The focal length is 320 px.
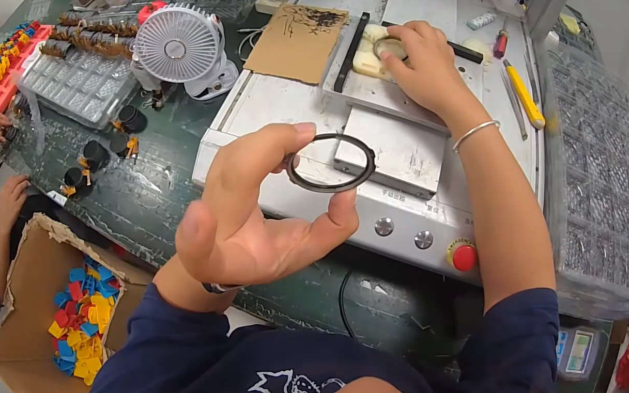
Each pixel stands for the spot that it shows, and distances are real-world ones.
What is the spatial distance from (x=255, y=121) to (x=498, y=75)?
383 millimetres

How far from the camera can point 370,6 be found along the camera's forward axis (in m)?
0.469

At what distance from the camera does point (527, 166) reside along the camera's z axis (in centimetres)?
36.7

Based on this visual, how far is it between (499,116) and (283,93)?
0.312 metres

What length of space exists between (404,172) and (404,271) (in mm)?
197

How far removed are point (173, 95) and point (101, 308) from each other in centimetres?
49.3

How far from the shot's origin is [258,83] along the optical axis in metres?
0.412

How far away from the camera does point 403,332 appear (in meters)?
0.442

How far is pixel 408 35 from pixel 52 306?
87.9 cm

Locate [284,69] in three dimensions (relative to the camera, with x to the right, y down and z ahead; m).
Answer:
(-0.039, -0.176, 0.415)

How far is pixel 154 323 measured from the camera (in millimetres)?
271

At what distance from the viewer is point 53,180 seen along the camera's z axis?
1.730 ft

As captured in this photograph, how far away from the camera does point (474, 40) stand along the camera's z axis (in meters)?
0.442

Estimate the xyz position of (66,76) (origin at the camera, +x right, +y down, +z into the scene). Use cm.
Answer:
(-62.0, -30.3, 58.1)

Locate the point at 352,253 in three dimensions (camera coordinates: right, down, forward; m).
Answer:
(0.058, 0.086, 0.471)

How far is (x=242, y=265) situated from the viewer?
138 mm

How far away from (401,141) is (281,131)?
245mm

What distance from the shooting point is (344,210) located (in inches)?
7.26
